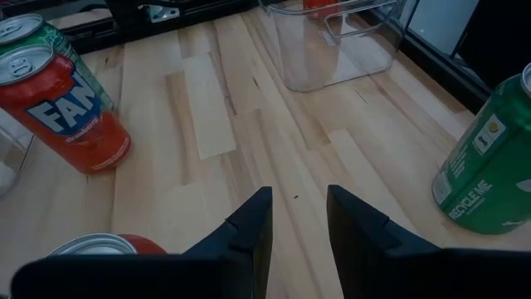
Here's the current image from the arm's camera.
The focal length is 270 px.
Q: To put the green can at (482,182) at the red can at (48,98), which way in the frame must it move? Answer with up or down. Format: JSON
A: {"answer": "up"}
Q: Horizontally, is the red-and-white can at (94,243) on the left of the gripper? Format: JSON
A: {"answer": true}
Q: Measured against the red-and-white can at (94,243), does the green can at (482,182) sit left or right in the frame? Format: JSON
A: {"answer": "right"}
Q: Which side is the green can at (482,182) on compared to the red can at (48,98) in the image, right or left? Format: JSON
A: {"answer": "right"}
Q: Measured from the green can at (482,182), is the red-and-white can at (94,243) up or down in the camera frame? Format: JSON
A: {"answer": "down"}
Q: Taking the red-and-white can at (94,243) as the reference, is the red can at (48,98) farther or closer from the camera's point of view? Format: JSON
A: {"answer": "farther"}
